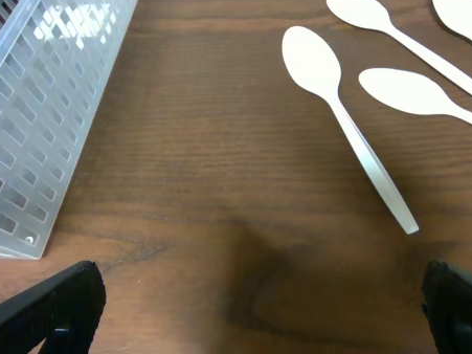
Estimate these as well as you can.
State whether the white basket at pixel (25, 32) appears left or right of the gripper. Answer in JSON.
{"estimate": "left"}
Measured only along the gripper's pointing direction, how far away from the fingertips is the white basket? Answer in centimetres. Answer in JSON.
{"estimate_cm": 11.6}
